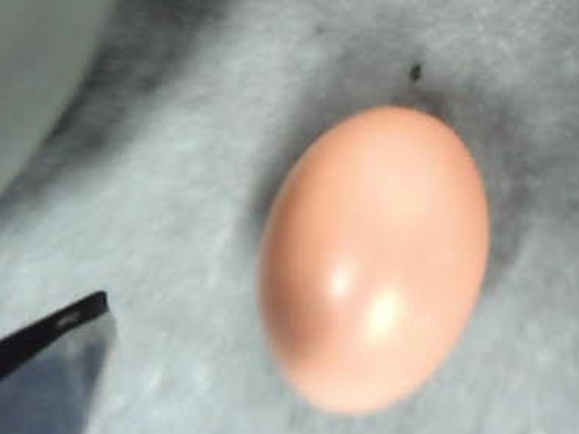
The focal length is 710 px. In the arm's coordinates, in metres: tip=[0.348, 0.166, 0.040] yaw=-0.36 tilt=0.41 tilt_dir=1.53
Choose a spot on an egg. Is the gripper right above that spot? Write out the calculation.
Egg: at (376, 260)
Going straight down, the gripper lands at: (362, 310)
Error right in the picture ~ 0.002 m
Error up in the picture ~ 0.011 m
Picture right, in the arm's axes = (cos(yaw), sin(yaw)) = (cos(-0.36), sin(-0.36)) = (0.936, -0.352)
Picture up, in the arm's axes = (-sin(yaw), cos(yaw)) = (0.352, 0.936)
Move = error right * picture right + error up * picture up = 0.002 * (0.936, -0.352) + 0.011 * (0.352, 0.936) = (0.006, 0.010) m
New position = tip + move = (0.348, 0.166) + (0.006, 0.010) = (0.354, 0.176) m
Length of the move = sqrt(0.006**2 + 0.010**2) = 0.012 m
Lined up (within 0.02 m)? 0.012 < 0.02, so yes
